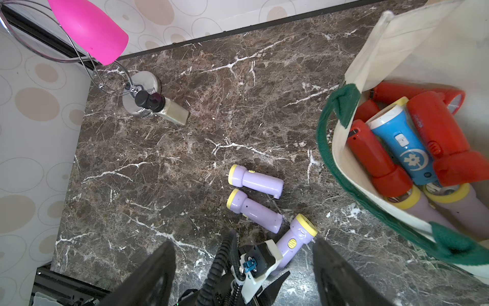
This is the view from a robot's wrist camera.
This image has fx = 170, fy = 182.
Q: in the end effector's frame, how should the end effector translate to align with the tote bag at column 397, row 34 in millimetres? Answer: 160 millimetres right / 111 millimetres up
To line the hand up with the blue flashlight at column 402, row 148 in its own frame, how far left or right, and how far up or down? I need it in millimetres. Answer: 235 millimetres right / 22 millimetres down
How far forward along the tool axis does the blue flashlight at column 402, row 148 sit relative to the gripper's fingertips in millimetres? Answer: 169 millimetres
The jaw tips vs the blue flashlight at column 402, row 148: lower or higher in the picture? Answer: lower
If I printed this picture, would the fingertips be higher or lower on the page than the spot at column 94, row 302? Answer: higher
